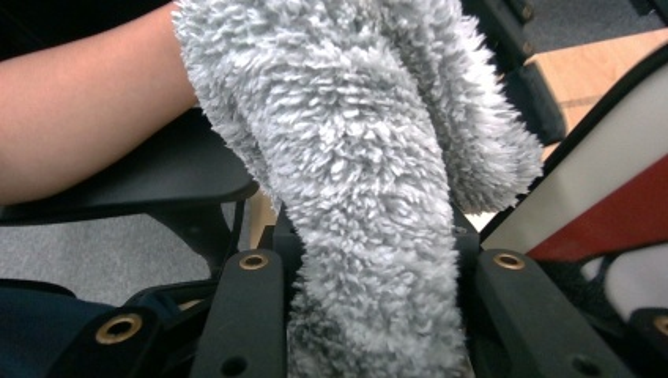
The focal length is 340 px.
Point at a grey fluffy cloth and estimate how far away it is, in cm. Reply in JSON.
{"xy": [348, 90], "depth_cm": 7.1}
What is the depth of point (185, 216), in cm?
36.1
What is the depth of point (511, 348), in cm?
5.3
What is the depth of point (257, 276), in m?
0.069
